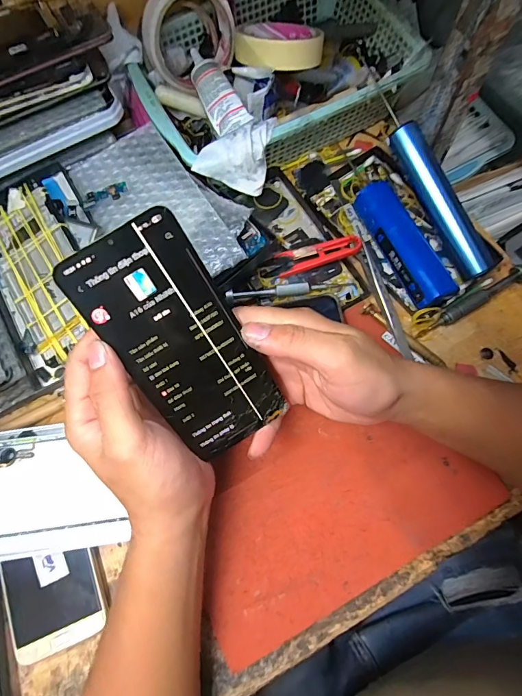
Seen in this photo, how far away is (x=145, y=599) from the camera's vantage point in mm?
236

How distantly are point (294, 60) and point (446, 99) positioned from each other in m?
0.155

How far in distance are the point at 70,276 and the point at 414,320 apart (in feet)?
0.954

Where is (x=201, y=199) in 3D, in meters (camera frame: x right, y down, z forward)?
(-0.052, -0.131, 0.348)

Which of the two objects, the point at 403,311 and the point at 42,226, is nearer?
the point at 42,226

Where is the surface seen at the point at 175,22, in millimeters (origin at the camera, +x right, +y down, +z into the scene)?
(-88, -336, 410)

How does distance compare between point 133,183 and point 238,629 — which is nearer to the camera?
point 238,629

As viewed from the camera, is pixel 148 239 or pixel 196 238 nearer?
pixel 148 239

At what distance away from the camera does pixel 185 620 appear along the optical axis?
0.816ft

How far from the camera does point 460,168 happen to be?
1.758 ft

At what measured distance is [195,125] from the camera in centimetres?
42.0

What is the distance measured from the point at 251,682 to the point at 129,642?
4.70 inches

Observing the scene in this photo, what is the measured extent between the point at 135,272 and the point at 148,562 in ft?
0.564

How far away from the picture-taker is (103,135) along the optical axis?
0.393 meters

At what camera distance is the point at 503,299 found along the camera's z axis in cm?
37.7

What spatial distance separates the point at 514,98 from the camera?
55.1 centimetres

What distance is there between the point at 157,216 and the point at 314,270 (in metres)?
0.201

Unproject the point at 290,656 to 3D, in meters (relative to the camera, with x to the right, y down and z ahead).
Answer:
(0.022, 0.231, 0.297)

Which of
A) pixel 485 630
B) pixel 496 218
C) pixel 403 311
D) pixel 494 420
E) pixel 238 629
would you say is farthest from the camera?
pixel 496 218

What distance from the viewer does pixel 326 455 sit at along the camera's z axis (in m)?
0.339

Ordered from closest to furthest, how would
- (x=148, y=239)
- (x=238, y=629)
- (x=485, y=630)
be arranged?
1. (x=148, y=239)
2. (x=238, y=629)
3. (x=485, y=630)

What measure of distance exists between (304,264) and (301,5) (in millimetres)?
314

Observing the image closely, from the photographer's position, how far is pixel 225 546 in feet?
1.045
